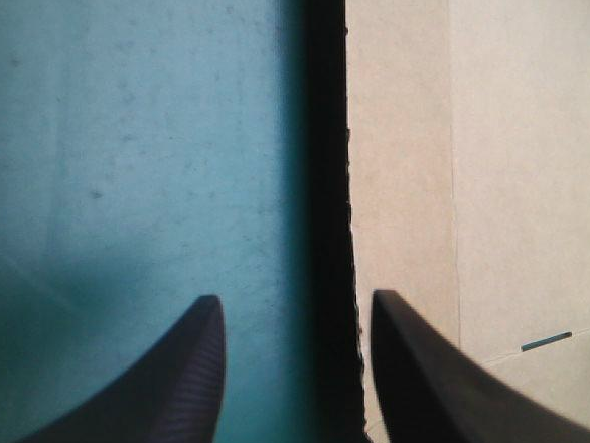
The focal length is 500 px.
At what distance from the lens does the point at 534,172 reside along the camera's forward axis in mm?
307

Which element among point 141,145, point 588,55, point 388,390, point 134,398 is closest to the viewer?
point 134,398

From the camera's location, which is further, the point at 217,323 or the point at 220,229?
the point at 220,229

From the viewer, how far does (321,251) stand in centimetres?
22.1

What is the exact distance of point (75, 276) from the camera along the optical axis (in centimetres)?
16.5

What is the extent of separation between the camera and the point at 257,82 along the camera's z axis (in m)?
0.20

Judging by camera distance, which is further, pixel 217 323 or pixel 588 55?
pixel 588 55

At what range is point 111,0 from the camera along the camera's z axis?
17.1cm

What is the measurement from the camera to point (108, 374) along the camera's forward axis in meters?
0.17

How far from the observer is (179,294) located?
0.19m

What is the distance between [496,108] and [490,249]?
3.21 inches

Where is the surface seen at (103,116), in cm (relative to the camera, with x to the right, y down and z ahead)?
(-6.6, -3.6, 17.0)

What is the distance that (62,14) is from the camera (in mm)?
163

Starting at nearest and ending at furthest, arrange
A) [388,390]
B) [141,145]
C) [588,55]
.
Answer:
[388,390] → [141,145] → [588,55]

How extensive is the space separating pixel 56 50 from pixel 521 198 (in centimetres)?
25.8

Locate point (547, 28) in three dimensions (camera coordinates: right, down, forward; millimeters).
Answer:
(160, -123, 314)

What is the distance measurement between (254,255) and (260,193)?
0.083 ft

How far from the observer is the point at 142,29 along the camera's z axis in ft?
0.58

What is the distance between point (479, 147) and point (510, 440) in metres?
0.24

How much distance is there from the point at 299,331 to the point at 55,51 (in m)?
0.14

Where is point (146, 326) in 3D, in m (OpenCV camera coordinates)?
(-0.053, 0.037, 0.179)

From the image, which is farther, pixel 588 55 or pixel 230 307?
pixel 588 55

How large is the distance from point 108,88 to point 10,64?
2.9 centimetres
